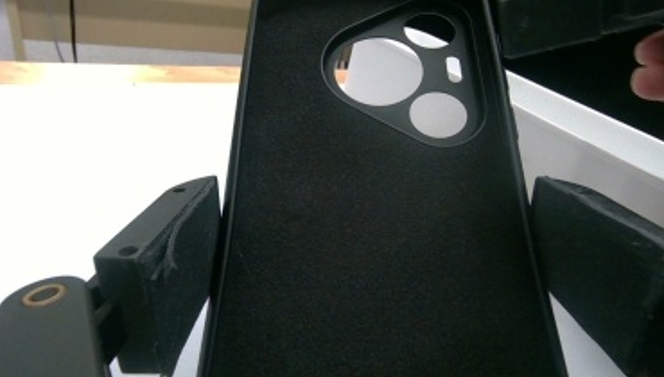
Say the depth of pixel <447, 259>. Measure in inches. 3.3
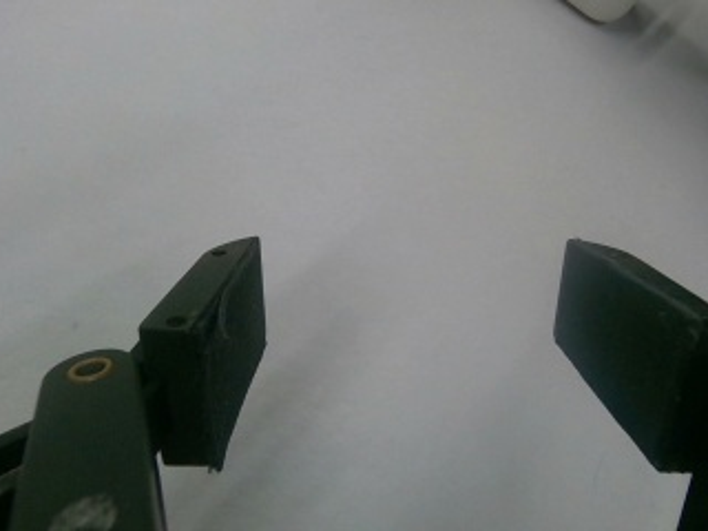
Say the depth of pixel <87, 51>. Measure in inches. 7.3
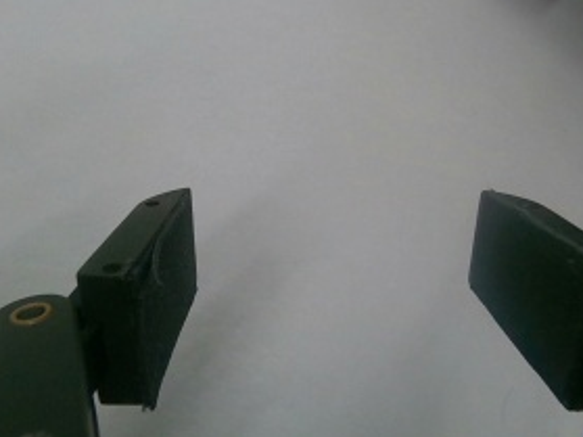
Say the depth of pixel <15, 277>. Measure in inches. 5.2
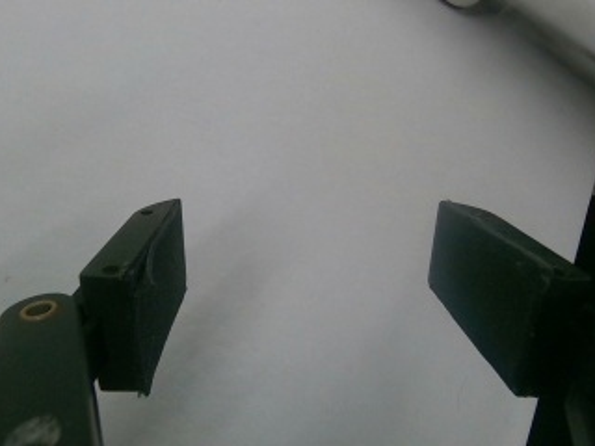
Say the depth of pixel <134, 41>. Measure in inches. 7.6
